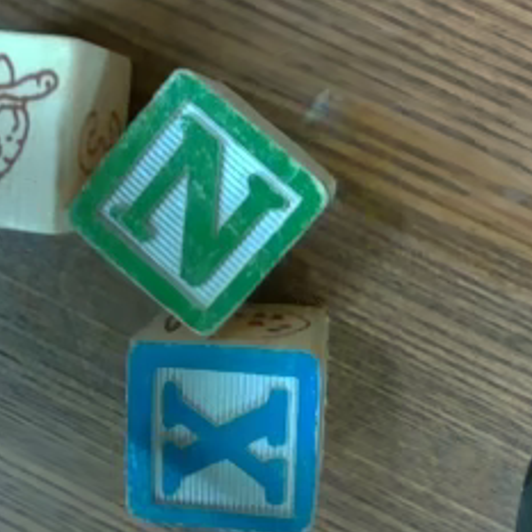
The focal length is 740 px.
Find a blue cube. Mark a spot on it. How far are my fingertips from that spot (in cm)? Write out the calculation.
Where the fingertips would meet: at (247, 491), depth ≈ 9.5 cm
Blue cube: at (227, 391), depth ≈ 11.2 cm
Ahead = object depth - fingertip depth = 11.2 - 9.5 = 1.7 cm
Right of the fingertips ≈ -0.3 cm
Down from the fingertips ≈ -0.9 cm
Total distance = sqrt(ahead^2 + right^2 + down^2) = sqrt(1.7^2 + (-0.3)^2 + (-0.9)^2) = 1.9 cm
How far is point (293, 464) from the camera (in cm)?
11.2
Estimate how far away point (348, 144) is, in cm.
13.6
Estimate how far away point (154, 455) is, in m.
0.115
